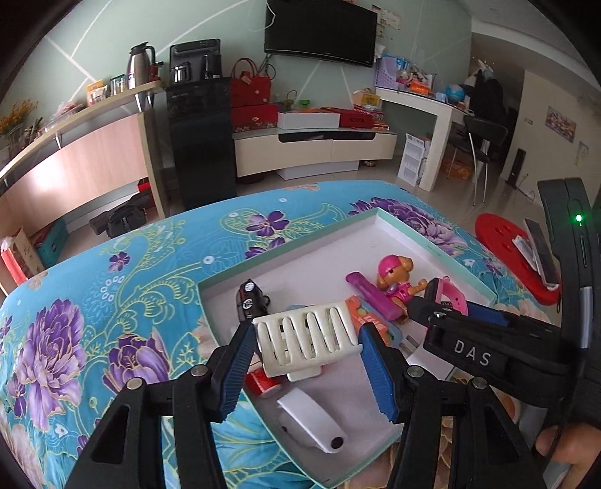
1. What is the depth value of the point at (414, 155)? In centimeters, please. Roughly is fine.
It's 147 cm away.
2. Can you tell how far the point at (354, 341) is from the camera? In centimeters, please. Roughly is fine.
I'd say 11 cm.
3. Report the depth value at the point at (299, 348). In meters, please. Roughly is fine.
Its depth is about 0.11 m.
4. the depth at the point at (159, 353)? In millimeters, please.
I'd estimate 194 mm.
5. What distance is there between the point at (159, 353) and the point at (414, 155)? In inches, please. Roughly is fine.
approx 73 in
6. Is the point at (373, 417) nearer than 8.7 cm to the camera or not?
No
